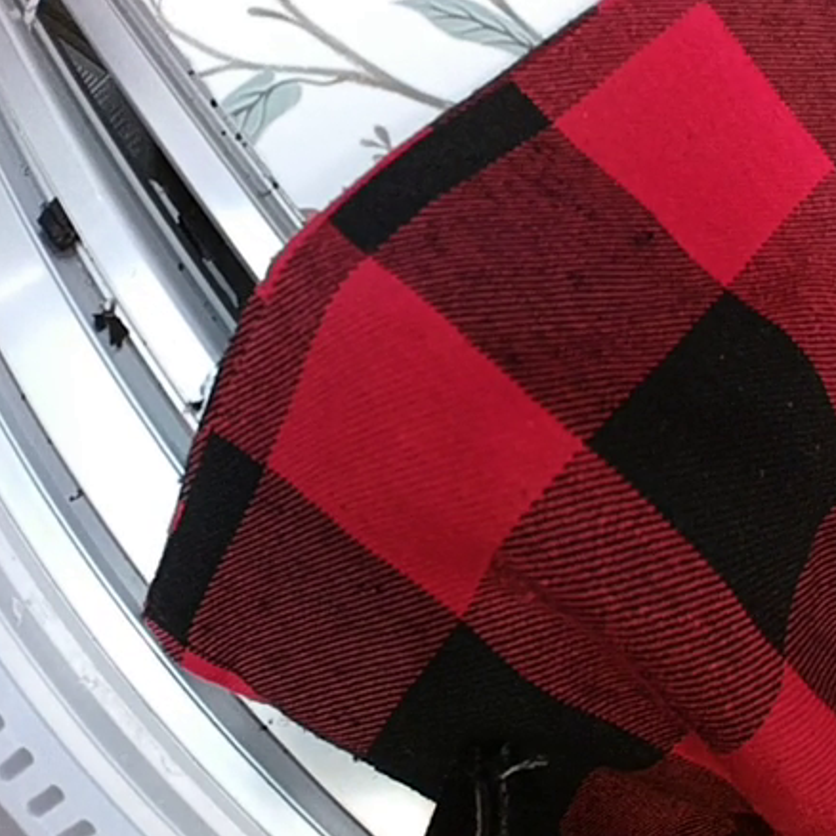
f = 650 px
In the wrist-mounted camera's picture, how far above or below the tool's aim does the flannel appear?
=> 0.053 metres up
